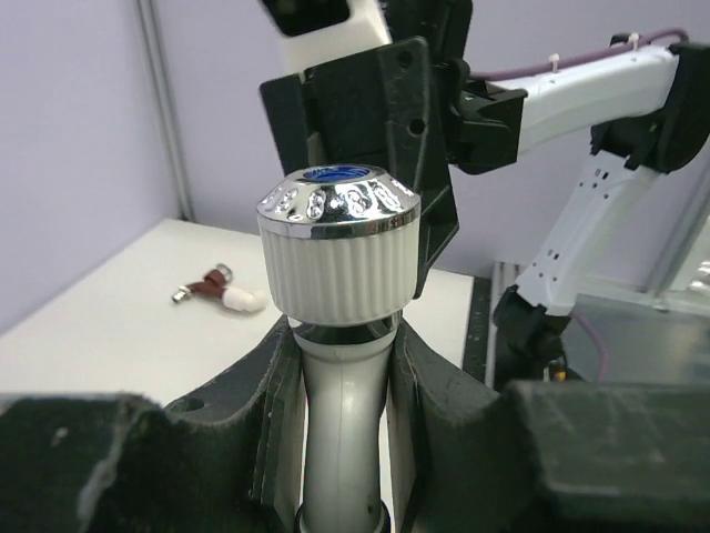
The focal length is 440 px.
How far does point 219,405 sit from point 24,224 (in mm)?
793

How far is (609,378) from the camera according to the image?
2.113 feet

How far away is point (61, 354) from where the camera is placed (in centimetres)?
63.9

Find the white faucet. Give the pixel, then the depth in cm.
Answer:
(340,251), 8.5 cm

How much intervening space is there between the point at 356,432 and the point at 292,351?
25 millimetres

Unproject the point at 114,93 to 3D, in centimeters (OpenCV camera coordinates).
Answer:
(-44.6, -32.4, 79.7)

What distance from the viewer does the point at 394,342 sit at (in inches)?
4.49

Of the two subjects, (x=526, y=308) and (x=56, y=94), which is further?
(x=56, y=94)

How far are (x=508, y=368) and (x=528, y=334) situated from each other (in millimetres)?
84

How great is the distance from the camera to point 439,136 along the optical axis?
21.4cm

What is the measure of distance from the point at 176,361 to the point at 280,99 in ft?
1.72

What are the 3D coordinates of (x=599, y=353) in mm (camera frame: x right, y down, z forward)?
(386, 134, 685)

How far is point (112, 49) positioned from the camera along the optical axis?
0.77 m

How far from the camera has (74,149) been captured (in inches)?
29.06

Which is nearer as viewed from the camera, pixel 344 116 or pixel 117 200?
pixel 344 116

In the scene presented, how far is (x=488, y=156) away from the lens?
0.32m

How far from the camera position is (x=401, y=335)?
117 mm

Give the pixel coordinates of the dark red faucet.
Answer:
(202,289)

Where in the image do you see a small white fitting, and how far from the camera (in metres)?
(243,297), 0.712 metres

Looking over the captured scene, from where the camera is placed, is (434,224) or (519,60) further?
(519,60)
